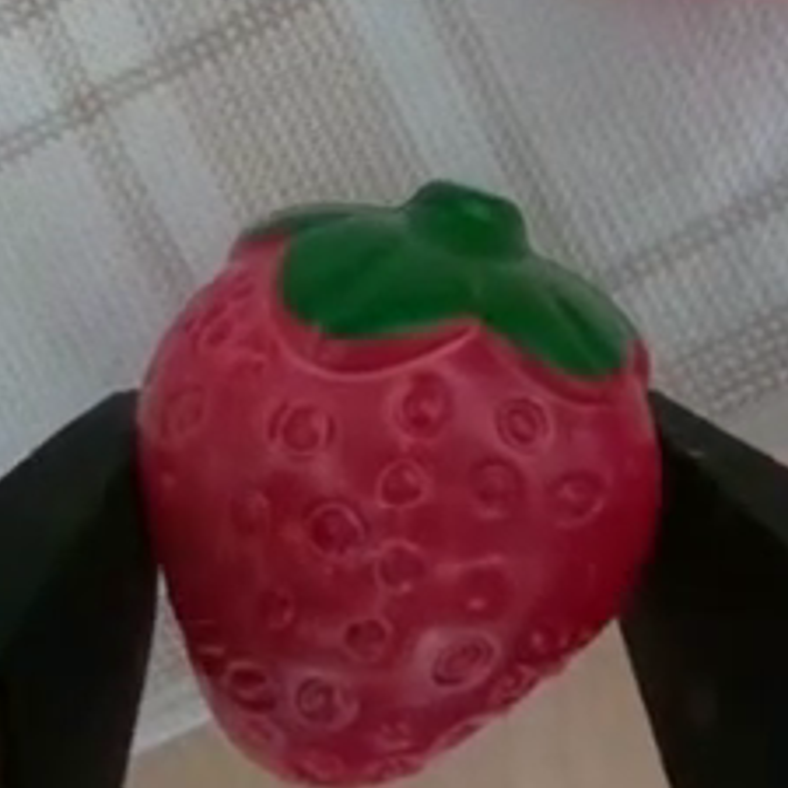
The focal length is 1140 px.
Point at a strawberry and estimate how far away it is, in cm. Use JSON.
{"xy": [397, 446], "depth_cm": 7.7}
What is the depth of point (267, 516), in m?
0.08
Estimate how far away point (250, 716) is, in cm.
8.7
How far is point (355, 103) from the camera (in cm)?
10.8
